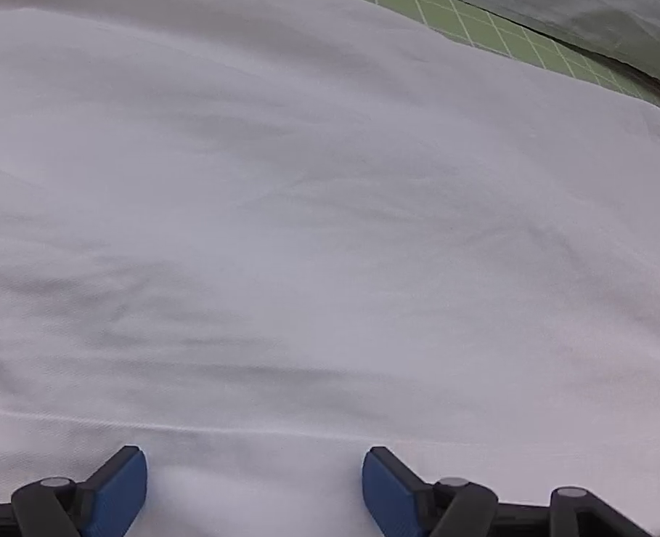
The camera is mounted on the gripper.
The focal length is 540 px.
What is the distance between the camera and the surface at (177,295)? A rough figure will do.
=> Approx. 17 cm.
Depth reading at the surface at (354,33)? A rough figure will do.
=> Approx. 28 cm.
50 cm — is the surface at (602,221) closer than that to the camera? Yes or no?
=> Yes.
Please report the distance between the lens and the surface at (106,362). A rough figure will do.
=> Approx. 15 cm.
Camera-to-surface at (655,1) range? A rough figure will do.
=> Approx. 41 cm.
I want to know how far the surface at (210,273) is from the camera. A rough figure will do.
=> Approx. 18 cm.
Need depth of the surface at (337,400) from the camera. A rough figure will do.
=> Approx. 17 cm.
